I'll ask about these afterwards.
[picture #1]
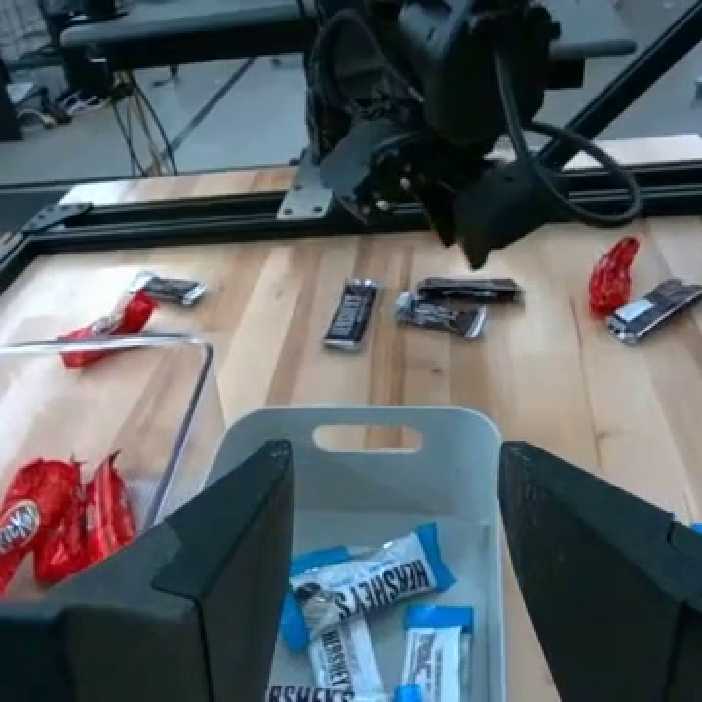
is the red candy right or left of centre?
Right.

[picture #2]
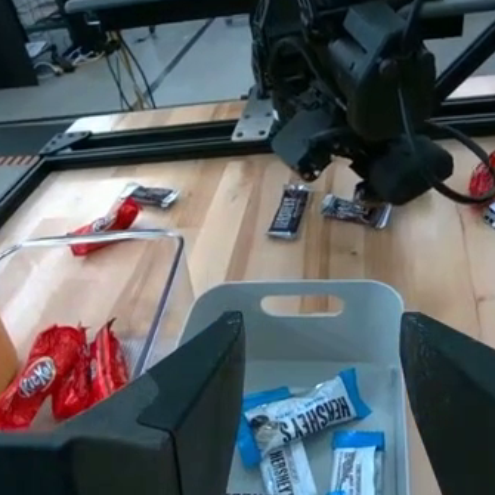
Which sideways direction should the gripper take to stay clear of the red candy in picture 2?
Right.

